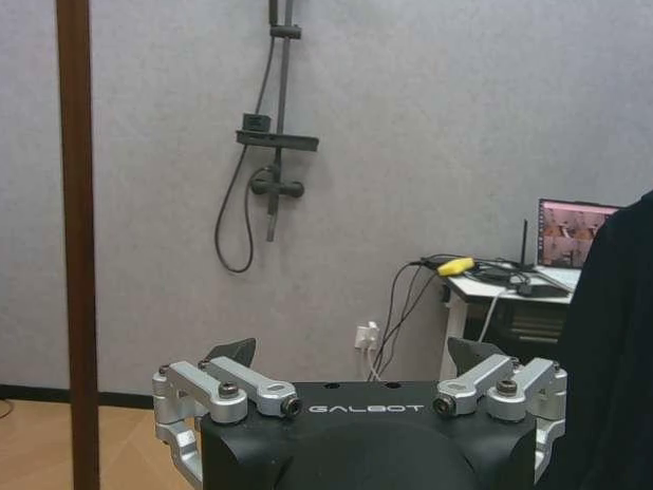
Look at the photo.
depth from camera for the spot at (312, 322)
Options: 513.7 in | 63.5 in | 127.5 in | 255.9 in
63.5 in
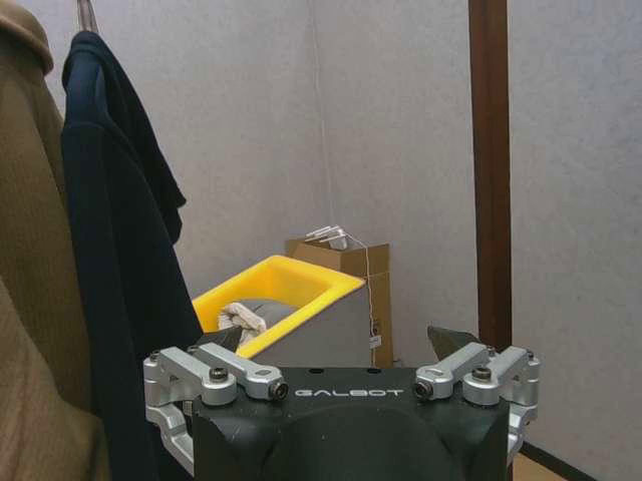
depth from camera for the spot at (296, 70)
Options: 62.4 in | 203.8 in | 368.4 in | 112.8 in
62.4 in
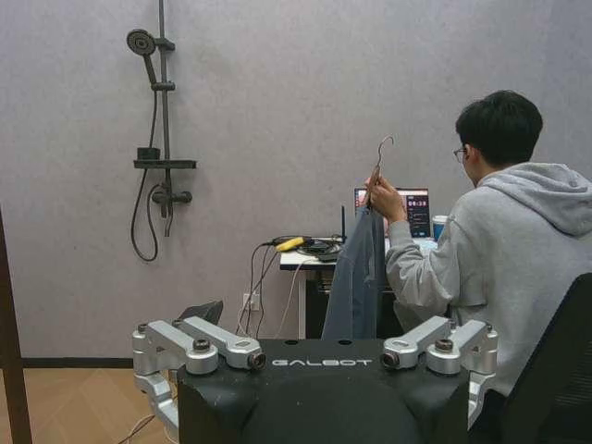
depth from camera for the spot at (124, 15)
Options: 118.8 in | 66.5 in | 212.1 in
66.5 in
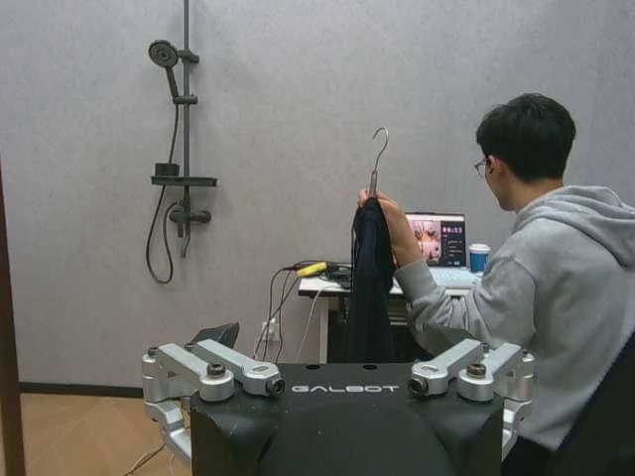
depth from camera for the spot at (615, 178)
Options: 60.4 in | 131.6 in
60.4 in
